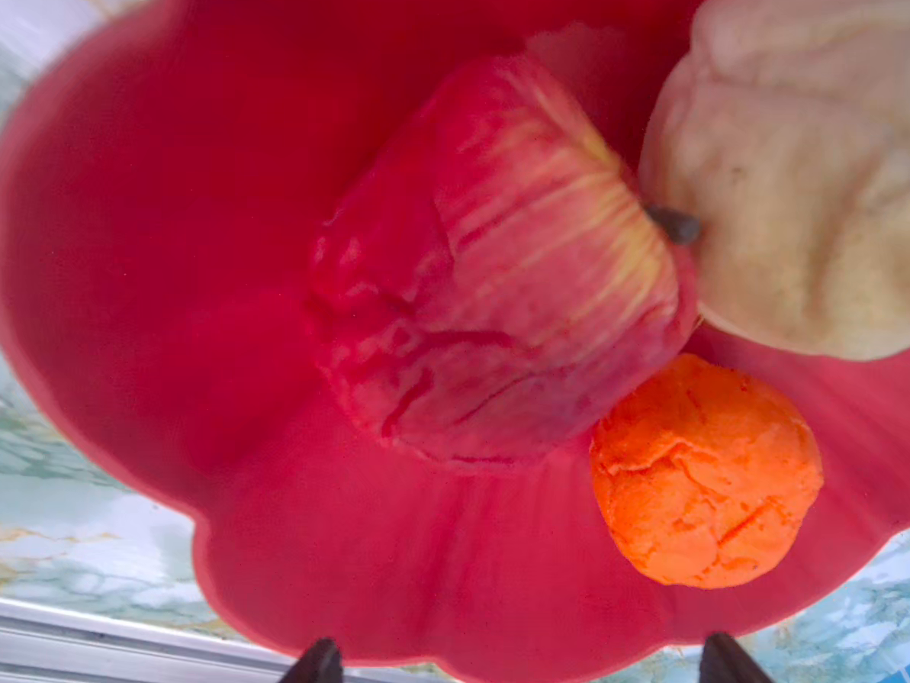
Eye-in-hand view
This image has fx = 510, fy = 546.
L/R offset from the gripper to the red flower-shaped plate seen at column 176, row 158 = 51 millimeters to the left
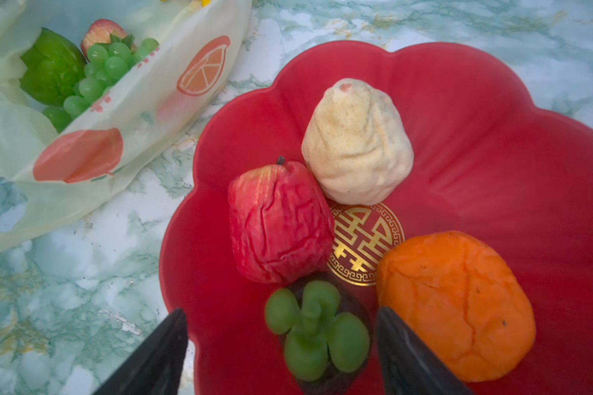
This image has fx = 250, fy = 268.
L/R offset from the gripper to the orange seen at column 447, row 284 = 83 millimeters to the right
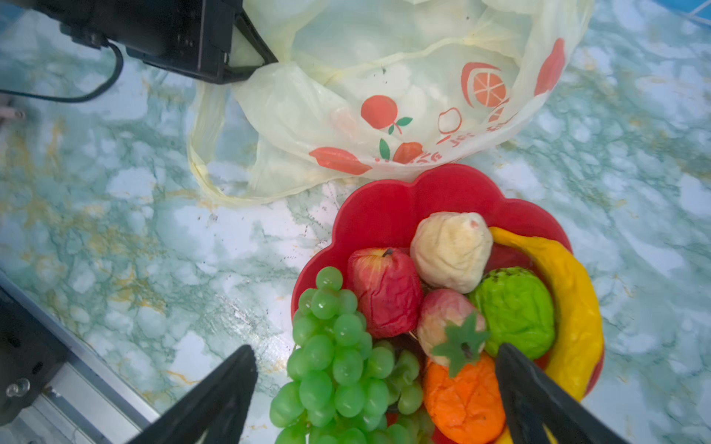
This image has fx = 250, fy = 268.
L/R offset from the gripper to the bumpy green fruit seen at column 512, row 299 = 110 millimeters to the right
